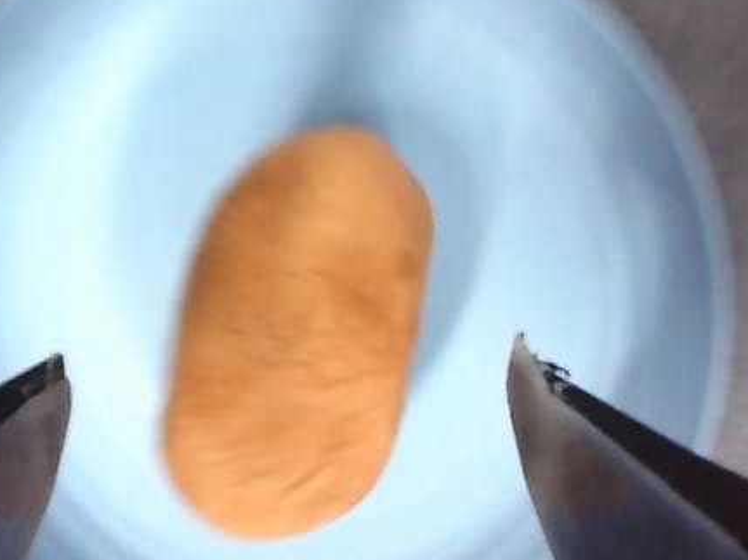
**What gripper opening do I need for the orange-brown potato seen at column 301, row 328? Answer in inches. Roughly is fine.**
about 2 in

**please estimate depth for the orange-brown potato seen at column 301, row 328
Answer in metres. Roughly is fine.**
about 0.15 m

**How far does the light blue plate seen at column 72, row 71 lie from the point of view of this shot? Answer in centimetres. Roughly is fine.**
about 19 cm

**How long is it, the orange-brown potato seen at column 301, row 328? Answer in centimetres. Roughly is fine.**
about 9 cm

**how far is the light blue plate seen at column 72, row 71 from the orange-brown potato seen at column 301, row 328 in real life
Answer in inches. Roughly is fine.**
about 4 in

